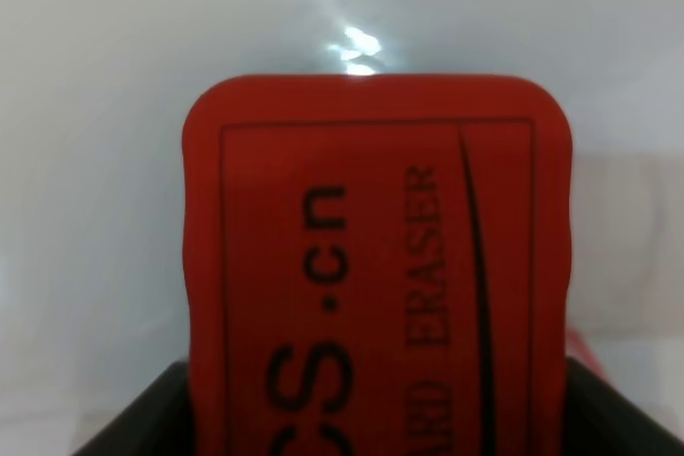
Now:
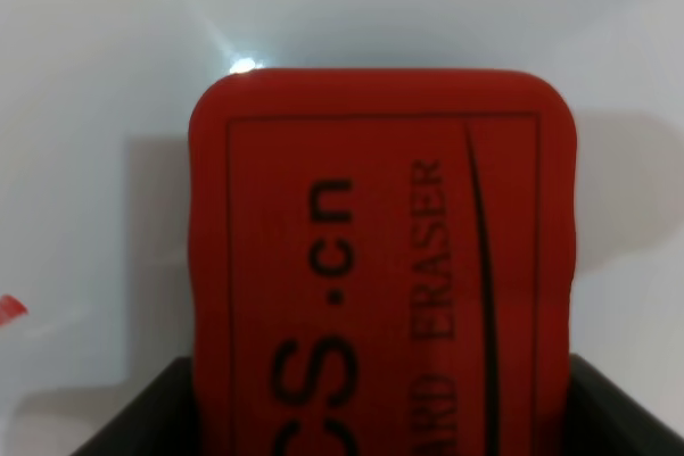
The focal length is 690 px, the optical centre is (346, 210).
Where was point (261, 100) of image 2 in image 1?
moved
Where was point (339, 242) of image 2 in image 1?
moved
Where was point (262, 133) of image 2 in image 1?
moved
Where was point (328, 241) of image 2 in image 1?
moved
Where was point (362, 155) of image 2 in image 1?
moved
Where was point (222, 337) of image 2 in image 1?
moved
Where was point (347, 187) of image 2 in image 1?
moved
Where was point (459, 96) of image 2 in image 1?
moved
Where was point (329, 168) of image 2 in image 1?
moved
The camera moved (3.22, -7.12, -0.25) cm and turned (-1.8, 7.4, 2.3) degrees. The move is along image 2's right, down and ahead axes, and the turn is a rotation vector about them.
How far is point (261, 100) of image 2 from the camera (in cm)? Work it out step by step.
Same point in image 1: it moved, so can't triangulate
Depth ≈ 8.8 cm
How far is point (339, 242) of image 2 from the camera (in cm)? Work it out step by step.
Same point in image 1: it moved, so can't triangulate
Depth ≈ 8.9 cm
